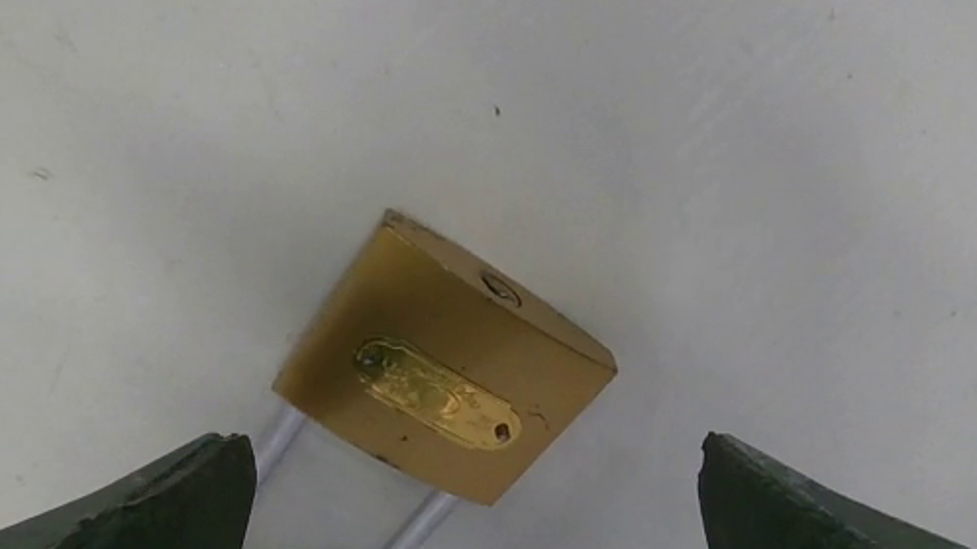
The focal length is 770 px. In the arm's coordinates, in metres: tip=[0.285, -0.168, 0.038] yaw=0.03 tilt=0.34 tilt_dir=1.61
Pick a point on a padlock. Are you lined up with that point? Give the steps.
Padlock: pixel (434, 363)
Where the gripper would land: (473, 413)
Error right in the picture ≈ -0.008 m
Error up in the picture ≈ 0.012 m
Picture right, in the arm's axes = (cos(yaw), sin(yaw)) = (cos(0.03), sin(0.03)) = (1.000, 0.030)
Picture up, in the arm's axes = (-sin(yaw), cos(yaw)) = (-0.030, 1.000)
Move = error right * picture right + error up * picture up = -0.008 * (1.000, 0.030) + 0.012 * (-0.030, 1.000) = (-0.008, 0.012) m
New position = tip + move = (0.285, -0.168) + (-0.008, 0.012) = (0.277, -0.156) m
Distance to move = sqrt((-0.008)^2 + 0.012^2) = 0.014 m
Lined up (within 0.02 m)? 0.014 < 0.02, so yes
